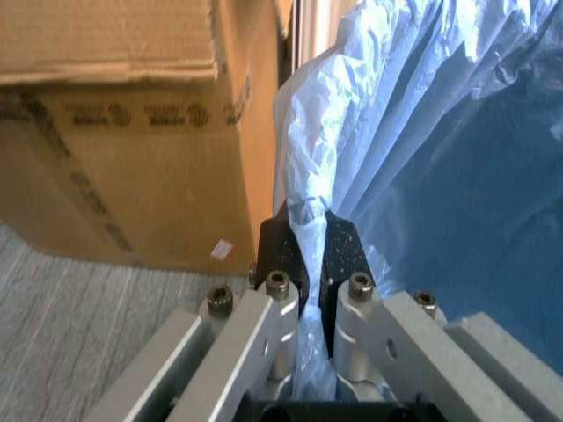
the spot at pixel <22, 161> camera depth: 42 cm.
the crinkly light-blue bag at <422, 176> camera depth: 21 cm.
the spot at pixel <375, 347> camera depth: 8 cm.
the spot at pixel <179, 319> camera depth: 8 cm.
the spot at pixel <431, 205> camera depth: 22 cm.
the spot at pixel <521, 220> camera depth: 20 cm.
